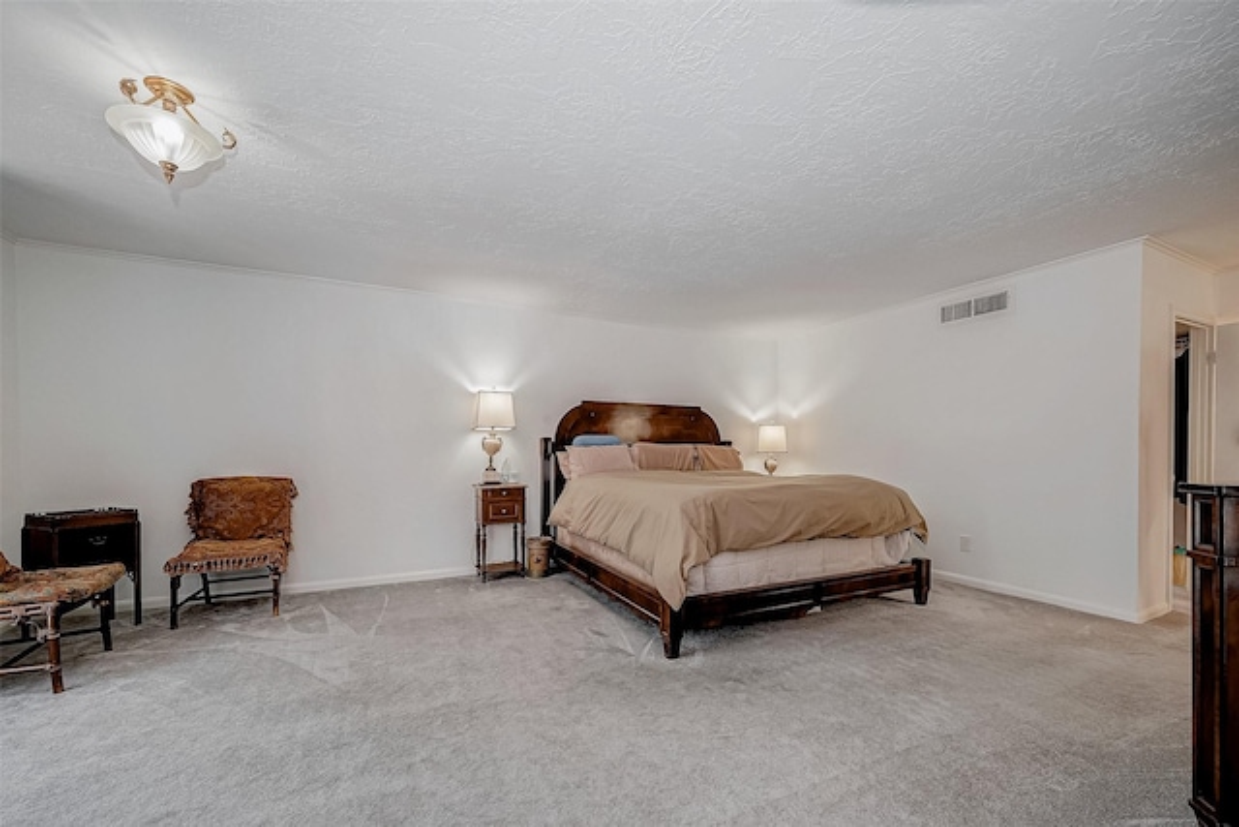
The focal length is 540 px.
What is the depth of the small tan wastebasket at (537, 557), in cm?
480.9
